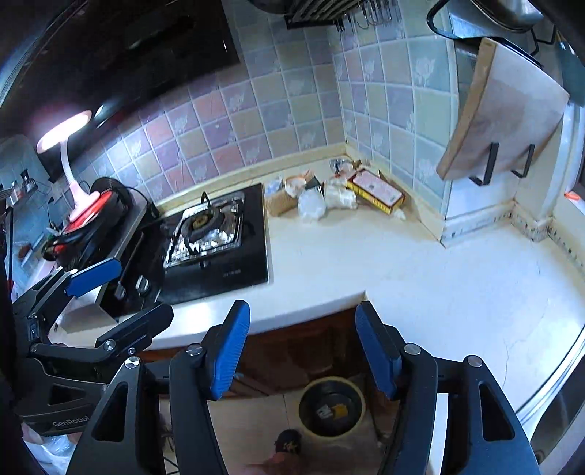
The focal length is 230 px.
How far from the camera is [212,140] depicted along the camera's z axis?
2.162ft

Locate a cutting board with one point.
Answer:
[501,113]

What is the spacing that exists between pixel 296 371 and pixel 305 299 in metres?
0.43

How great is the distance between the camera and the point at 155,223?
2.336ft

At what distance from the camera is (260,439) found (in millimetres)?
768

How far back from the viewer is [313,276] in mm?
406

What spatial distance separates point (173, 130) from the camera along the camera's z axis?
598mm

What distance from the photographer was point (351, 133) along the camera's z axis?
2.192ft

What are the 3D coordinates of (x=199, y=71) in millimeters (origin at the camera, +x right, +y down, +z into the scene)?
(-298, -530, 450)

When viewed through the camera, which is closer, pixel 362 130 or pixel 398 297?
pixel 398 297

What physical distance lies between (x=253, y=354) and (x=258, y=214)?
1.182ft

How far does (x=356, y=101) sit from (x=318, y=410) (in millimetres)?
1175

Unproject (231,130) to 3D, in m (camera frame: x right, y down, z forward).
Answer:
(-0.234, -0.410, 0.652)

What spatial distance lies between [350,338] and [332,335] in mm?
64

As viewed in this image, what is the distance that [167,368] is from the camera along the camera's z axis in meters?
0.07

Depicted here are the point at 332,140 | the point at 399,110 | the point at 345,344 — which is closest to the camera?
the point at 399,110

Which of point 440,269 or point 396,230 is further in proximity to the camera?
point 396,230

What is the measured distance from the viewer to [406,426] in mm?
42
